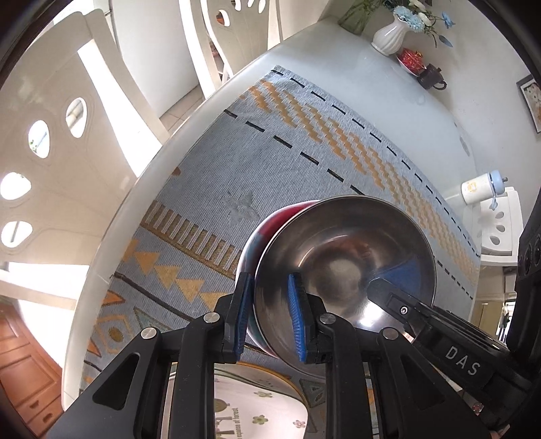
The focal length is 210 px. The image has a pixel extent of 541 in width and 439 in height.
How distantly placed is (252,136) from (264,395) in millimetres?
284

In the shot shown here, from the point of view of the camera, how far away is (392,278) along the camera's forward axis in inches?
5.24

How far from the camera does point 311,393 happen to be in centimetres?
19.1

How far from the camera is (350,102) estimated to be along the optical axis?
0.985ft

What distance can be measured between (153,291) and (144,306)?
0.02 meters

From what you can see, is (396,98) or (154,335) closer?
(154,335)

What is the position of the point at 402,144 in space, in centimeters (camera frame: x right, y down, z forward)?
(26.0, -16.1, 32.0)

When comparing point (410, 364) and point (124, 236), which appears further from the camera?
point (124, 236)

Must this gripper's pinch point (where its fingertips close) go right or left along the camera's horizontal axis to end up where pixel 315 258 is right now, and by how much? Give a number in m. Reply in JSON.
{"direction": "right", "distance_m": 0.033}

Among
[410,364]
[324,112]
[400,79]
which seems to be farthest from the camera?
[400,79]

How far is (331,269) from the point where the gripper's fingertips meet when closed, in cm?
4.8

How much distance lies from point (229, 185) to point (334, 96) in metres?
0.25

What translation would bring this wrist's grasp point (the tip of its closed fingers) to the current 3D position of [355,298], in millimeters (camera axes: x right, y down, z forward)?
(67, 21, 13)

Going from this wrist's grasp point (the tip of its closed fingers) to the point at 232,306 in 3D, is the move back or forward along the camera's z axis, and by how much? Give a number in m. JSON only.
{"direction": "back", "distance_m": 0.042}

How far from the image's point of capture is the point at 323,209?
0.13 m

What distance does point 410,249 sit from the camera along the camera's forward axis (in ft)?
0.42

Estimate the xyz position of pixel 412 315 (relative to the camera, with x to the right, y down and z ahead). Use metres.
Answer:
(0.082, 0.051, 0.090)

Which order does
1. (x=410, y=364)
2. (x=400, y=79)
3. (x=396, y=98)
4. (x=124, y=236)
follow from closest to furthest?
(x=410, y=364) < (x=124, y=236) < (x=396, y=98) < (x=400, y=79)

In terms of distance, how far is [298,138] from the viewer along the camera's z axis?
251 mm

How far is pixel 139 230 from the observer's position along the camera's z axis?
0.594 ft

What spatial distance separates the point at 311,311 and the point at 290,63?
0.39 metres

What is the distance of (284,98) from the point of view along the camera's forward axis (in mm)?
258

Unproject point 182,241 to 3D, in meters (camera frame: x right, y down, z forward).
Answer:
(-0.086, 0.015, 0.192)

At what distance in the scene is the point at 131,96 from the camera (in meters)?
0.21

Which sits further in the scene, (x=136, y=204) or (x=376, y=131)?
(x=376, y=131)

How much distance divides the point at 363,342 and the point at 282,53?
0.43 metres

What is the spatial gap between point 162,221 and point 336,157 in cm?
23.0
